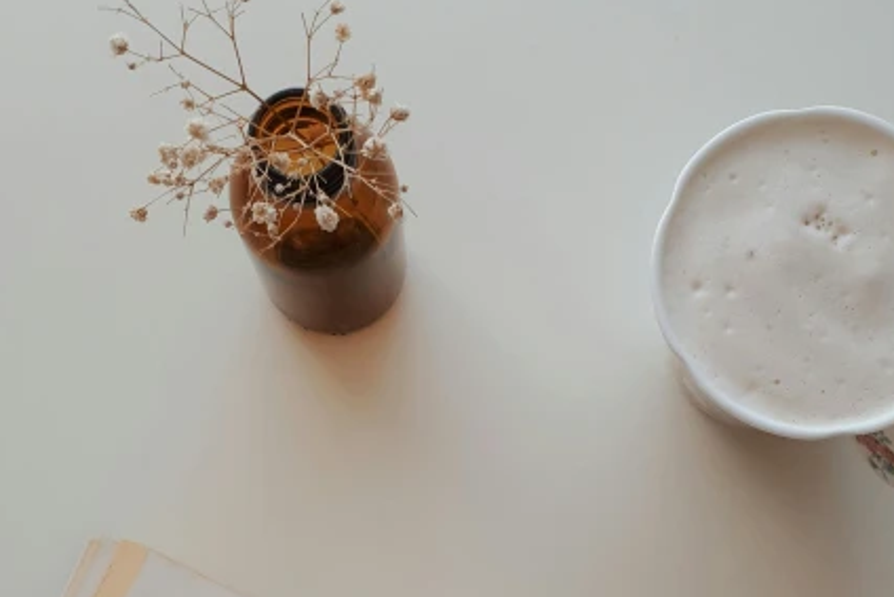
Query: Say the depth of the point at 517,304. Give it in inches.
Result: Somewhere near 25.1 inches.
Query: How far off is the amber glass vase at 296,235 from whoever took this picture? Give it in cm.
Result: Somewhere near 56.9 centimeters.
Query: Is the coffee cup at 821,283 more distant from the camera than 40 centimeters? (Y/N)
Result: Y
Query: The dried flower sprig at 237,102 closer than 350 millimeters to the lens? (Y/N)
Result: N
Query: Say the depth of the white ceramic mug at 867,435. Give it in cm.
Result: Estimated at 57.3 centimeters.
